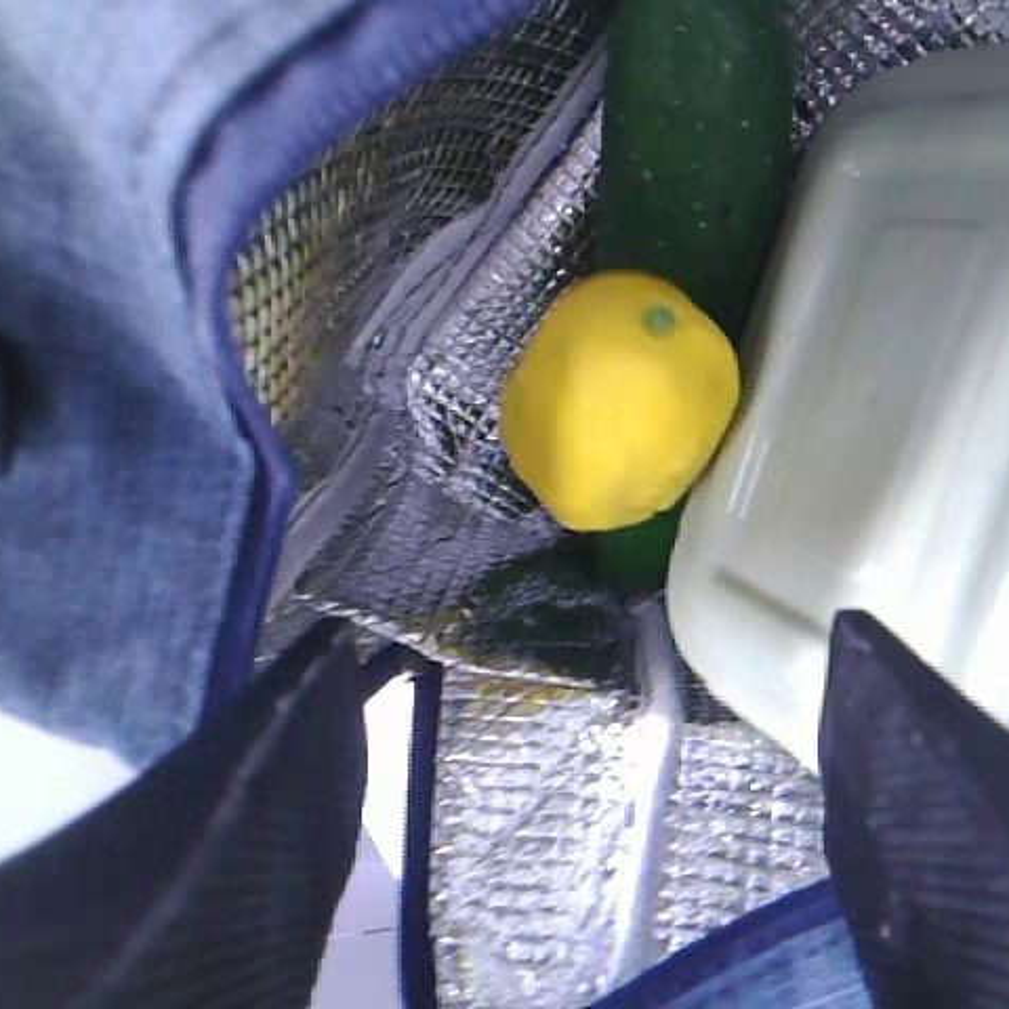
Operator: Which one is closer to the lens, the lemon or the lunch box, in this image?
Robot: the lunch box
Operator: Set the gripper width for the lemon: how wide is it? Round it.
Robot: 5 cm
Operator: depth from camera for the cucumber
Round it.
Robot: 21 cm
